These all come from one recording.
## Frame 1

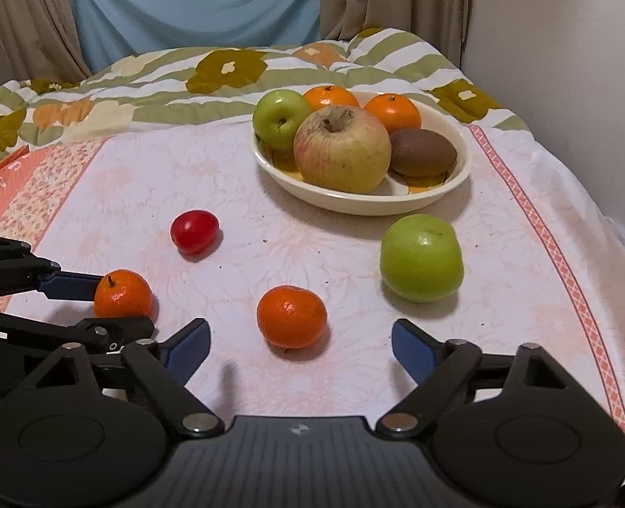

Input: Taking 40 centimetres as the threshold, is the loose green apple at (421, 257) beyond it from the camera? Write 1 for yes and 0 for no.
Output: 0
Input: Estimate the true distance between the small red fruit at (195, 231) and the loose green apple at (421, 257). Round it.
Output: approx. 15 centimetres
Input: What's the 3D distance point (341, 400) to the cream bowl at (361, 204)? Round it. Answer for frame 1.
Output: approx. 12 centimetres
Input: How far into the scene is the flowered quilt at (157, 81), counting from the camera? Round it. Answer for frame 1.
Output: approx. 90 centimetres
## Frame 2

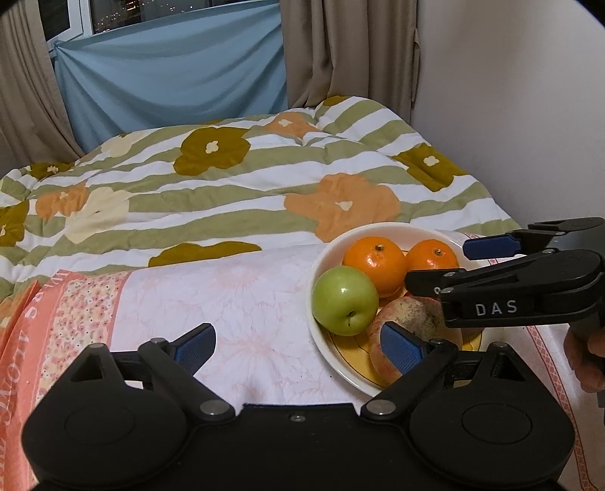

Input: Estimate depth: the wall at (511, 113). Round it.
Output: approx. 64 centimetres
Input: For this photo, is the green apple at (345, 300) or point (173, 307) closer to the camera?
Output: the green apple at (345, 300)
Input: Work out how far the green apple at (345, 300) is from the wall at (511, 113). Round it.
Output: approx. 97 centimetres
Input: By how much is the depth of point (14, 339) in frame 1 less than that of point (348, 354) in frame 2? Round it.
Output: 12 centimetres
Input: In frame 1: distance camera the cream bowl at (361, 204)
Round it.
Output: approx. 22 centimetres
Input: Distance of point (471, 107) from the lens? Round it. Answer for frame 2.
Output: approx. 82 centimetres
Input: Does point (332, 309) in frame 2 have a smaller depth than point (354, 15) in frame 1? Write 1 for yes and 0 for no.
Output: 1
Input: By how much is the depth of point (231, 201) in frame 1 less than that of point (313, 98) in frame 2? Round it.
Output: 79 centimetres
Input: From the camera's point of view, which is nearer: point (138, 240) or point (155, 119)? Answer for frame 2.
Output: point (138, 240)
